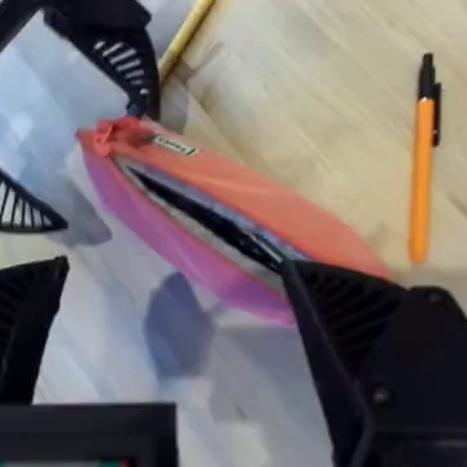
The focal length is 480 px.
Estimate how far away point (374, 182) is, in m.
0.327
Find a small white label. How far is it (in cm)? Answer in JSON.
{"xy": [162, 142], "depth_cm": 30.7}
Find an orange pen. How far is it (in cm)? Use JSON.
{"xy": [428, 105], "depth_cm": 31.3}
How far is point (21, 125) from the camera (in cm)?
41.1
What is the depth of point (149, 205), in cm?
28.5
